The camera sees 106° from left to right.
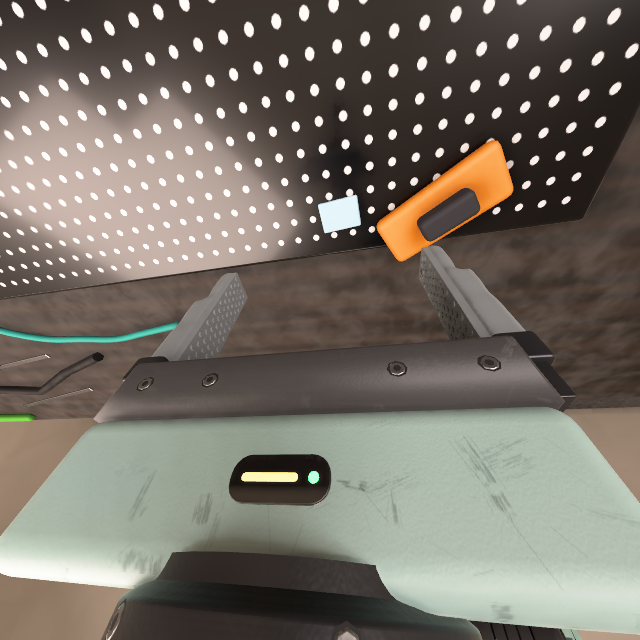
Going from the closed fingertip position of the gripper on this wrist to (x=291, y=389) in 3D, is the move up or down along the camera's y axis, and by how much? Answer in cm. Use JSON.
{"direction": "down", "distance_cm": 4.6}

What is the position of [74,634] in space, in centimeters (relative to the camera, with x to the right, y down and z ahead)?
(-138.8, 177.9, 135.9)

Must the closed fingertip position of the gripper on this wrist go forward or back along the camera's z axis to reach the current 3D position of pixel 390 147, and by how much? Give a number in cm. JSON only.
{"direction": "forward", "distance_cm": 8.8}

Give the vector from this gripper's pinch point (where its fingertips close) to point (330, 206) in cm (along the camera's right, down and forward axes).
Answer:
(0.8, -10.1, 12.3)

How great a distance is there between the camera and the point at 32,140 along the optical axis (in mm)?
252

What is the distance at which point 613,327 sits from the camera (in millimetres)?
378

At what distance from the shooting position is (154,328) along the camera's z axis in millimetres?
426

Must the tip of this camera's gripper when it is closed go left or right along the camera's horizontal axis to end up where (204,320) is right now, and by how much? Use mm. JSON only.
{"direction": "left", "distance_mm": 59}

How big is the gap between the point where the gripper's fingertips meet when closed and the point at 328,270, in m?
0.197

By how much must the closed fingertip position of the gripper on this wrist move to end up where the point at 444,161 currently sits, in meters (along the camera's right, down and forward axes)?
(0.122, -0.132, 0.093)

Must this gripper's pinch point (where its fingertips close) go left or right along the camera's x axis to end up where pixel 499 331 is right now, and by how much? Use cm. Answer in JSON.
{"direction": "right", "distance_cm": 5.4}

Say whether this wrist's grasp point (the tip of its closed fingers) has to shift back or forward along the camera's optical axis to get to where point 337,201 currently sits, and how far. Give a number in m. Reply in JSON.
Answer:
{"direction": "forward", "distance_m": 0.119}

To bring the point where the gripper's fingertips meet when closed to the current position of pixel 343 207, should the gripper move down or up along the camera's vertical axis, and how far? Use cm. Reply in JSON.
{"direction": "up", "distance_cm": 9.9}

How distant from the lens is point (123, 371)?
0.532 meters

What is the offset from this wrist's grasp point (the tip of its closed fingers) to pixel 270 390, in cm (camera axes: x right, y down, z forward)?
(-1.6, 4.6, -8.9)

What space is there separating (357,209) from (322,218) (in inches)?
1.62

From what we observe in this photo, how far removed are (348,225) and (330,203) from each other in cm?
3.3

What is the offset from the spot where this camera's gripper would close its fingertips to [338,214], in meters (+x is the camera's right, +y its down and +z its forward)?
(0.018, -0.094, 0.128)

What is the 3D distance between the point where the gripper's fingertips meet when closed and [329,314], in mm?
245

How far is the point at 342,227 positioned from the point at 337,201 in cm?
2.9
